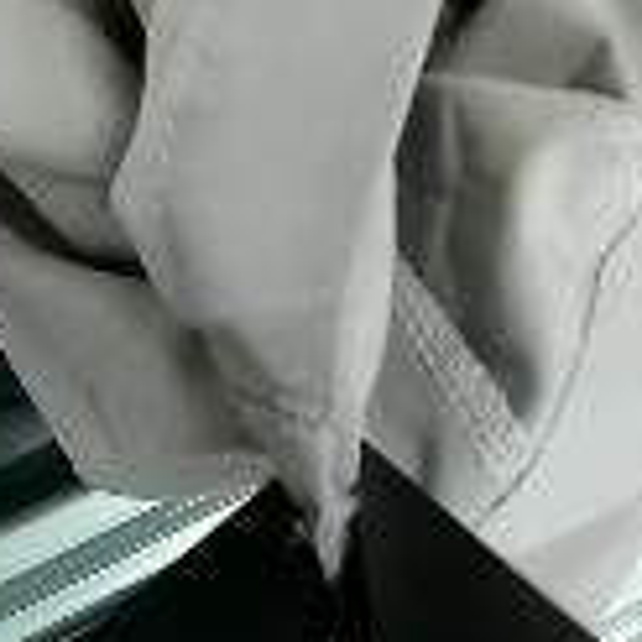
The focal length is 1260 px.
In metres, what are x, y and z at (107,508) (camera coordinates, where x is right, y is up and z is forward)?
(-0.050, -0.044, 0.291)

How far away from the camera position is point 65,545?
290 millimetres

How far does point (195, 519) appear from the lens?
0.300 meters

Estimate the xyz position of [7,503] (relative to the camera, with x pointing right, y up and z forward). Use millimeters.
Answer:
(-71, -41, 282)

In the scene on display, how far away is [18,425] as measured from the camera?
276 mm

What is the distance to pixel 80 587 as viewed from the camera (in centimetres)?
29.5

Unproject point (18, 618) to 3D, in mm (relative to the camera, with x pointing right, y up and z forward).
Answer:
(-71, -70, 293)

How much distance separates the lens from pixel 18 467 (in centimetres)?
28.0

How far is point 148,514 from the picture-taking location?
29.6 centimetres

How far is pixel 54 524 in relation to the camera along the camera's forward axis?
287mm

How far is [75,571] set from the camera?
0.292m

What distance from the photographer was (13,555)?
28.6 cm
